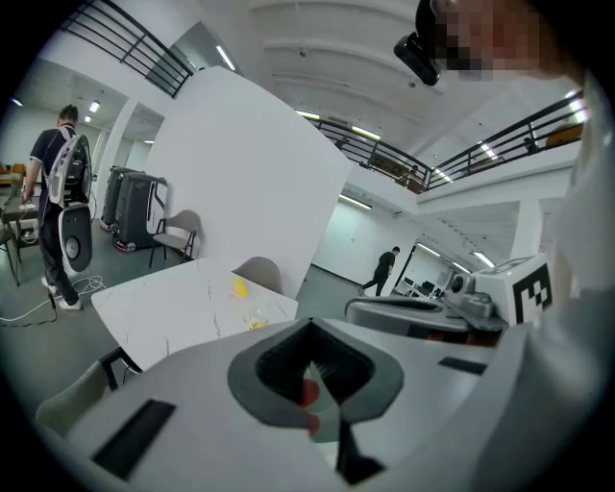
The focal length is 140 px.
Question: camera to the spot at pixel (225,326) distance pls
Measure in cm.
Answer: Estimated at 46.1 centimeters.

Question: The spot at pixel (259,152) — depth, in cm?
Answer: 156.8 centimeters from the camera.

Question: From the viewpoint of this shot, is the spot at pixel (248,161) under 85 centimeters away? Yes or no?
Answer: no

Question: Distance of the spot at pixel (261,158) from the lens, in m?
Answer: It's about 1.574 meters away.

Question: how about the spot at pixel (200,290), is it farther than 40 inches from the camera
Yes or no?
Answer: no

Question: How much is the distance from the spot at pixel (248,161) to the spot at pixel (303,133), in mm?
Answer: 760 millimeters

